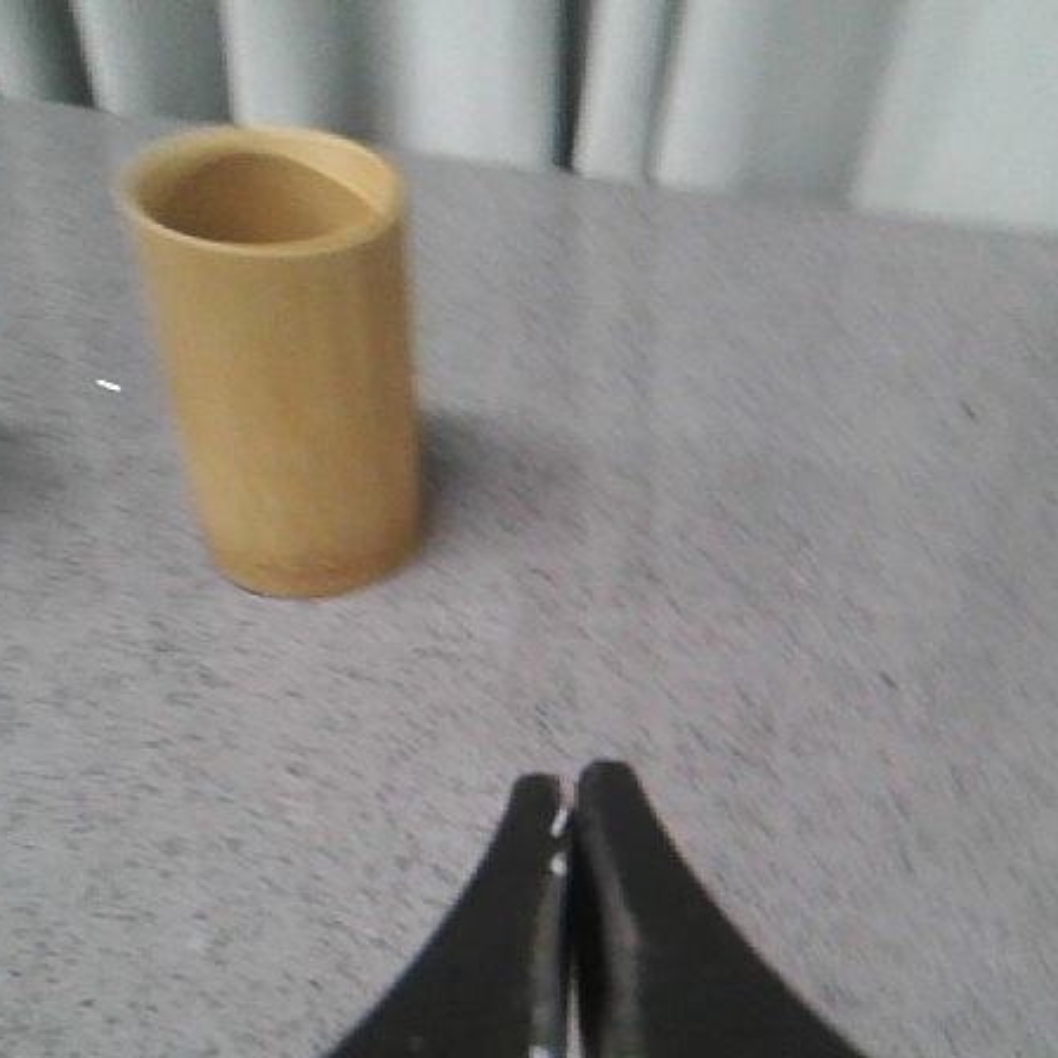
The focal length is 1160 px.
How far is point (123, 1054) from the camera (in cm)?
27.6
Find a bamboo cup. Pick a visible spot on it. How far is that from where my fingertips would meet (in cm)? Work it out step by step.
Where the fingertips would meet: at (596, 858), depth ≈ 11.7 cm
Bamboo cup: at (268, 230), depth ≈ 38.0 cm
Forward = object depth − fingertip depth = 38.0 − 11.7 = 26.3 cm
Right of the fingertips ≈ -10.0 cm
Down from the fingertips ≈ -13.3 cm
Total distance = √(forward² + right² + down²) = √(26.3² + (-10.0)² + (-13.3)²) = 31.1 cm
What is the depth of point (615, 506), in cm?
44.4
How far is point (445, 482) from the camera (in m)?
0.446
